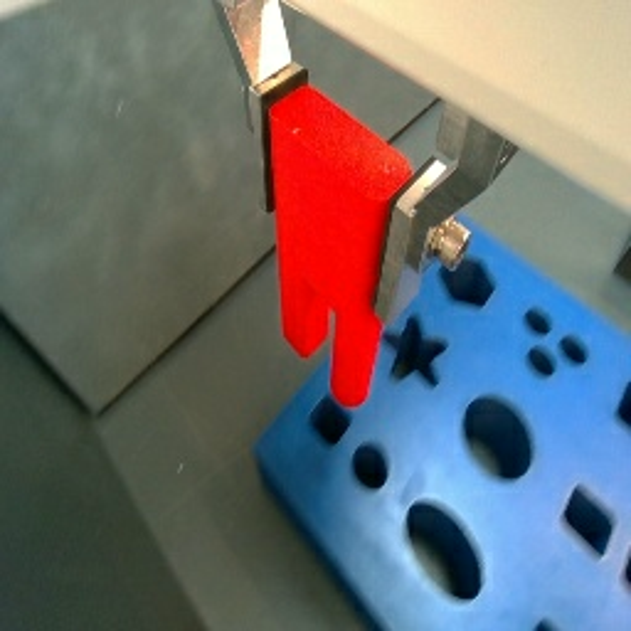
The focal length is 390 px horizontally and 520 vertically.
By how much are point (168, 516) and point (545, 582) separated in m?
0.237

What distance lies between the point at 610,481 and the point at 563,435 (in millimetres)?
30

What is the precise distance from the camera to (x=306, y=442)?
0.244 meters

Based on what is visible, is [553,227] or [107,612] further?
[553,227]

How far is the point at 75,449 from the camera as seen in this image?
252 mm

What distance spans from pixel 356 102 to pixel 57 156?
0.982 feet

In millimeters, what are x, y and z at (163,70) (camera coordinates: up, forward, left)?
(157, 322, 121)

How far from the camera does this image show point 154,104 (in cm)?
31.9

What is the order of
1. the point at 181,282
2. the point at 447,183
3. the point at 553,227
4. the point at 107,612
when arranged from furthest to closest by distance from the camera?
the point at 553,227 > the point at 181,282 > the point at 107,612 > the point at 447,183

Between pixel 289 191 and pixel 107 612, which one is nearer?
pixel 289 191

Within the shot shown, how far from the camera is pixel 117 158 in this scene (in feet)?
1.004

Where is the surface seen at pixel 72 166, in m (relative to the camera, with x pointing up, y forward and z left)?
(0.087, 0.290, 0.179)

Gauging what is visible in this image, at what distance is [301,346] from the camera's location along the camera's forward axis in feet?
0.653

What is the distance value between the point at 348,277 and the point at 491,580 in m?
0.160

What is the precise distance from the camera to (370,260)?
130 mm

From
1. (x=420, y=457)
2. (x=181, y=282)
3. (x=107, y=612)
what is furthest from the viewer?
(x=181, y=282)

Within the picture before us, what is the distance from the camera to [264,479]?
0.870ft

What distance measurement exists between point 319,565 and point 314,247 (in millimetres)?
181

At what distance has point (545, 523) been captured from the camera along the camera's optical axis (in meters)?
0.220

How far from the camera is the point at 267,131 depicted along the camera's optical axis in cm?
13.9

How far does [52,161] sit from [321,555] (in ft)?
0.929

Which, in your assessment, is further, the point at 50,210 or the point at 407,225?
the point at 50,210

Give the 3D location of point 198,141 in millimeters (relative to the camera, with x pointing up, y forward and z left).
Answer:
(117, 340, 97)
